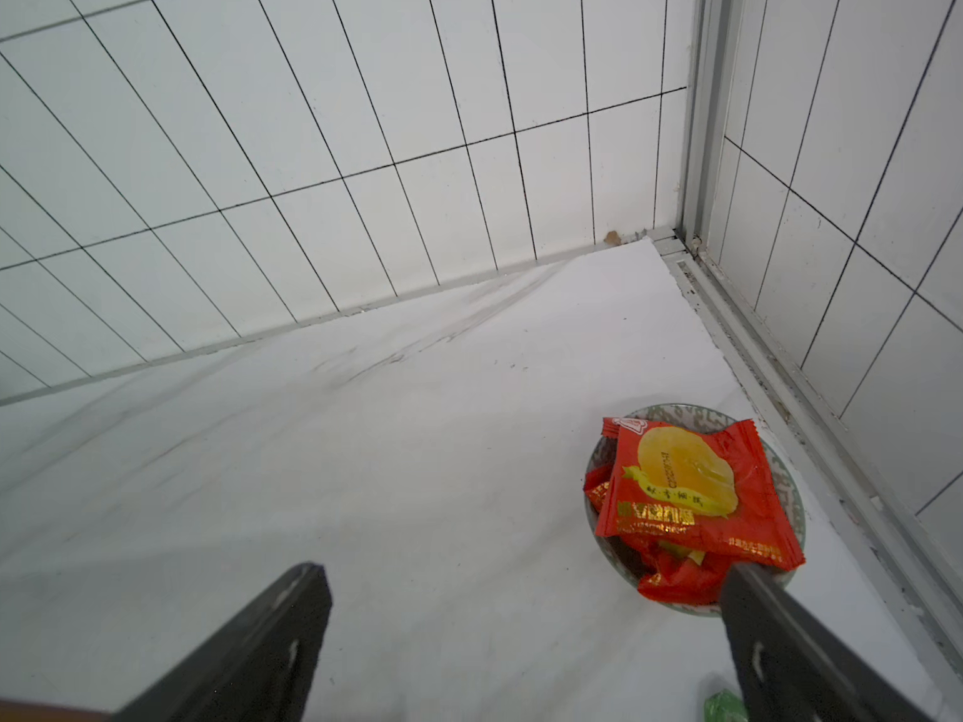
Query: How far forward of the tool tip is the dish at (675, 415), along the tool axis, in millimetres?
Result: 171 mm in the pointing direction.
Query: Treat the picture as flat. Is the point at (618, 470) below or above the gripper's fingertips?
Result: The point at (618, 470) appears above the gripper's fingertips in the picture.
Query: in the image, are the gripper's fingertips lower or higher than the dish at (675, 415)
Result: In the image, the gripper's fingertips appear lower than the dish at (675, 415).
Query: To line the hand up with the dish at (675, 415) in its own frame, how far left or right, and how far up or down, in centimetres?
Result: Move the gripper 10.0 cm to the right and 7.6 cm down.
